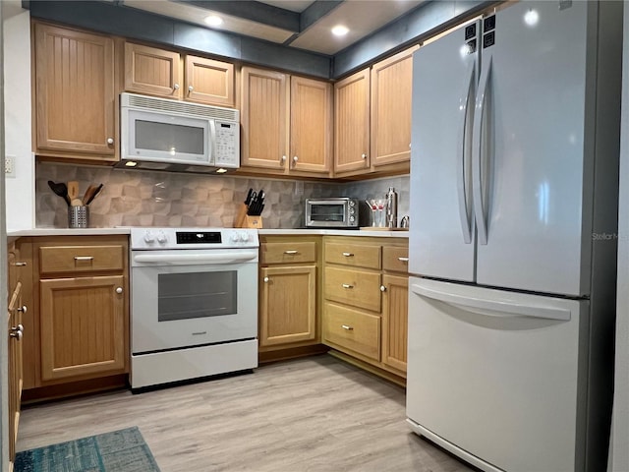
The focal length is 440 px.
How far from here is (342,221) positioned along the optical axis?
3.53 meters

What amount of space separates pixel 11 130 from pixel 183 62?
3.76 ft

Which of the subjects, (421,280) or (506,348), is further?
(421,280)

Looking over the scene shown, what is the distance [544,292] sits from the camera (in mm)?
1530

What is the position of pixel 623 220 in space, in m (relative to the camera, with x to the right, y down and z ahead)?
(0.57, -0.03, 0.81)

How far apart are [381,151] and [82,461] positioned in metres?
2.50

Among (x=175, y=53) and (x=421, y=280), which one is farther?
(x=175, y=53)

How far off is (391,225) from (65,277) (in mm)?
2167

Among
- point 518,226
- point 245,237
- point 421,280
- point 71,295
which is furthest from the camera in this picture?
point 245,237

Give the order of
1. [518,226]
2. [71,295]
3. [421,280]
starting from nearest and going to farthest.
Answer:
[518,226], [421,280], [71,295]

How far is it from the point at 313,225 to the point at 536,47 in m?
2.39

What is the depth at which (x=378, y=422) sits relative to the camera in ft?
7.39

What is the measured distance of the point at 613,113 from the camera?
1459 millimetres

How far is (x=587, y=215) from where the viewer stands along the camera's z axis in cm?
142

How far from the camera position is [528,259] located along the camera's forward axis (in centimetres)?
157

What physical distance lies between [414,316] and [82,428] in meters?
1.71

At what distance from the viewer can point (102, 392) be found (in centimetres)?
263

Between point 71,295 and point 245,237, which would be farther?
point 245,237

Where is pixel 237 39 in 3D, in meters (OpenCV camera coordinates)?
(-0.56, -1.43, 3.21)

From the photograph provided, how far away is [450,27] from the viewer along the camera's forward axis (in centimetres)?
264

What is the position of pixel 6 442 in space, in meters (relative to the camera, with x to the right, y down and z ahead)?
(-0.57, 0.38, 0.82)

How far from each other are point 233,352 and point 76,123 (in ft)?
5.76

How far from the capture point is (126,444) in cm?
199
